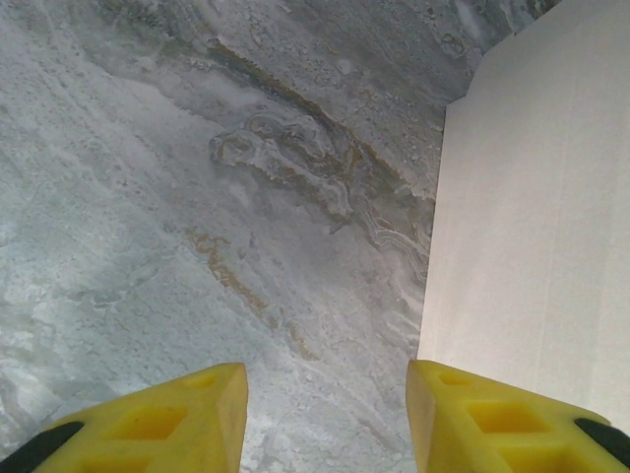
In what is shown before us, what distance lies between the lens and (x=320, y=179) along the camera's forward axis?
0.875 ft

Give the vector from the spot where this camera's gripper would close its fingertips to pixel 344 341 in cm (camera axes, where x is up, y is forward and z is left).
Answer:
(-4.0, 18.5, -1.6)

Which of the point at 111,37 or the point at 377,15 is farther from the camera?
the point at 377,15

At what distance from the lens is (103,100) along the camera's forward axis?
0.223 meters

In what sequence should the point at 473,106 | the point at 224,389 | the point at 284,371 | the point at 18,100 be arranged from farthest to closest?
the point at 473,106, the point at 284,371, the point at 18,100, the point at 224,389

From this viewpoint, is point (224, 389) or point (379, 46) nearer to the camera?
point (224, 389)

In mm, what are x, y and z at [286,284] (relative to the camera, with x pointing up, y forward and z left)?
(-32, 263, 22)

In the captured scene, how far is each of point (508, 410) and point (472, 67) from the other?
298 mm

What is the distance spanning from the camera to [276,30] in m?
0.252

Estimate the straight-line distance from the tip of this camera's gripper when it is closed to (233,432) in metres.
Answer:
0.023

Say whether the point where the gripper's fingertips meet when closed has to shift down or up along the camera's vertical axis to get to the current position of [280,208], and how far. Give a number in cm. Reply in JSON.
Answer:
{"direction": "up", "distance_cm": 5.4}

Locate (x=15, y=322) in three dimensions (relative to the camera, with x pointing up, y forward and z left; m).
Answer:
(-0.048, 0.214, 0.171)

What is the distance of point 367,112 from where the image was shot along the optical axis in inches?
10.85

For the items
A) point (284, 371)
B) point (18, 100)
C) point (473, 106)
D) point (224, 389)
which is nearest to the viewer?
point (224, 389)

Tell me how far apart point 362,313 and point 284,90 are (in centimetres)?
16.5

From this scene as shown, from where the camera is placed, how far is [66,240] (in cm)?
22.0

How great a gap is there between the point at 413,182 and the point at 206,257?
0.522 ft

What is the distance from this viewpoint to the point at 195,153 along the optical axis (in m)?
0.240

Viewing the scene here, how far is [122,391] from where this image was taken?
233 mm

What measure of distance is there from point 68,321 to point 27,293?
0.027 meters

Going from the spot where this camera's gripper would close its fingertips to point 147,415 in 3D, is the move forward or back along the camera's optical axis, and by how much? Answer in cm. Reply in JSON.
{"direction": "back", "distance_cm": 2.2}

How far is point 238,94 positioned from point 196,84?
2.6 cm

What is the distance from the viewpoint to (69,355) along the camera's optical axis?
22.3 centimetres

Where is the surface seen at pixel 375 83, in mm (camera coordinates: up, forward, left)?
(110, 277, -40)

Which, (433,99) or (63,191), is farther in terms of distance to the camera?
(433,99)

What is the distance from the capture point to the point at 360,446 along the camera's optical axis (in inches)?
11.28

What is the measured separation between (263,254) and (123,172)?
0.098 m
